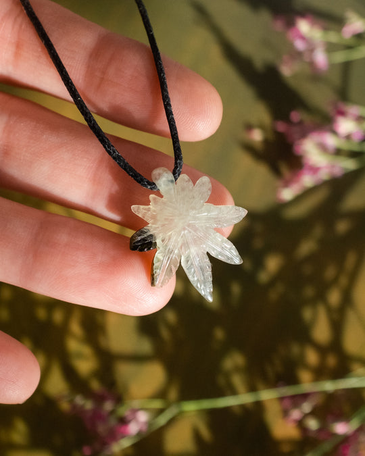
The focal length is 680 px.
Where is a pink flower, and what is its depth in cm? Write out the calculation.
Position in the image: (306, 180)
Opposite edges: (276, 193), (338, 165)
Span in pixels = sqrt((338 - 276)^2 + (193 - 165)^2) = 68 px
Actual span: about 1.9 cm
Depth = focal length * actual span / span in pixels = 680 * 1.9 / 68 = 19.0 cm
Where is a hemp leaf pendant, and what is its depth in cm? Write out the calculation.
Position in the image: (184, 231)
Opposite edges: (163, 167), (210, 301)
Span in pixels = sqrt((210 - 163)^2 + (301 - 167)^2) = 142 px
Actual span: about 3.1 cm
Depth = focal length * actual span / span in pixels = 680 * 3.1 / 142 = 14.8 cm
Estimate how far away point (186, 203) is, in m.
0.148
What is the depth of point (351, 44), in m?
0.191
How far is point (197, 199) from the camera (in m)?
0.148
